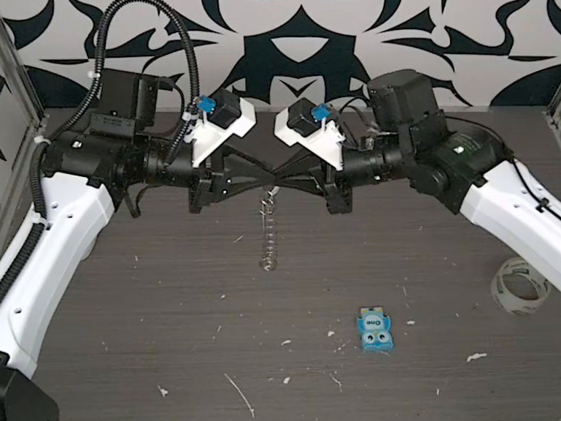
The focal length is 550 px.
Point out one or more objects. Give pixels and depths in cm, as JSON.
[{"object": "blue owl eraser", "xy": [376, 329], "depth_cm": 89.9}]
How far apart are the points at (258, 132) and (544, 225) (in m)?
0.30
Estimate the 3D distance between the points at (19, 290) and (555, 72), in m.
1.16
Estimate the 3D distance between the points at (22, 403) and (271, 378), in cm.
49.7
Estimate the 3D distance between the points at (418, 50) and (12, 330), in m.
0.97
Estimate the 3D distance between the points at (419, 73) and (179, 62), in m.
0.69
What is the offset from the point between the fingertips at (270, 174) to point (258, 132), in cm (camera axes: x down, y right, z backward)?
-4.7, -1.2, 8.5
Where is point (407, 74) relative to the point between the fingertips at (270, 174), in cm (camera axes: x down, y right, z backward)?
-10.8, 14.8, 10.3
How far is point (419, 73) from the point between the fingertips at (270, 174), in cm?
22.1
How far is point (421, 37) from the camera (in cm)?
114.0
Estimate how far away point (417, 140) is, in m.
0.59
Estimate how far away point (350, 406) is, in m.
0.84
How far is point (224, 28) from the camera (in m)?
1.12
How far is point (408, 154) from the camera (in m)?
0.59
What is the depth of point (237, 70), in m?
1.19
